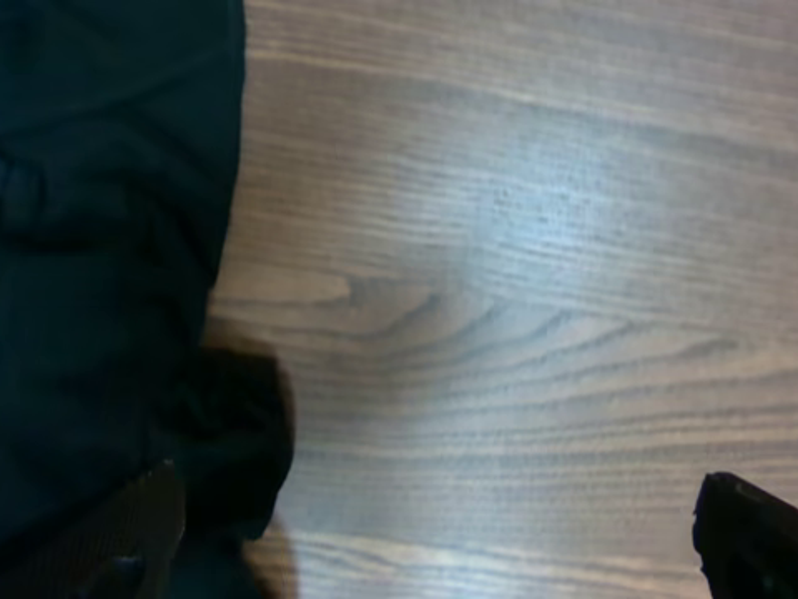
How should I move — left/right, up/down — so the gripper aims at the black garment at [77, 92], in centimeters? Tell me briefly.
Translate 14.1 cm left and 5.4 cm up.
What distance along the pointing axis separates the jaws from the black garment, in centimeters? Tell me briefly.
Approximately 14.9 cm.
